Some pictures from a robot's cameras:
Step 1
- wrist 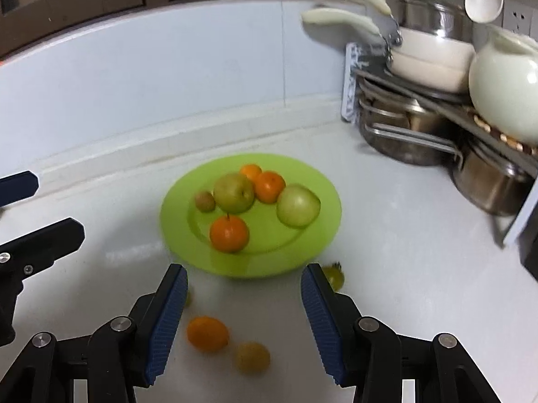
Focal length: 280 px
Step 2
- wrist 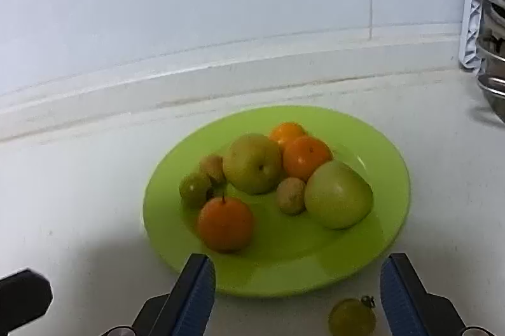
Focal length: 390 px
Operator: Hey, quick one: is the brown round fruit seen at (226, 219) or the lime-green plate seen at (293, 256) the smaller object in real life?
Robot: The brown round fruit
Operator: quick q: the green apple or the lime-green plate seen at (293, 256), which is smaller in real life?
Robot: The green apple
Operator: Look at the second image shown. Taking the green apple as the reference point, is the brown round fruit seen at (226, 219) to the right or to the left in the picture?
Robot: Left
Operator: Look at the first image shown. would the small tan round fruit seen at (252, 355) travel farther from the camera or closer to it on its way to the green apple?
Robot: Farther
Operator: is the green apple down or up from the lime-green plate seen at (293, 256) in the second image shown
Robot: Up
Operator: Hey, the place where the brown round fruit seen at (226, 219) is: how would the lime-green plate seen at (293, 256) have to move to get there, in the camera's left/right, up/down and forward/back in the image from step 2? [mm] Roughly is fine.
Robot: 47 mm left, 28 mm up, 6 mm back
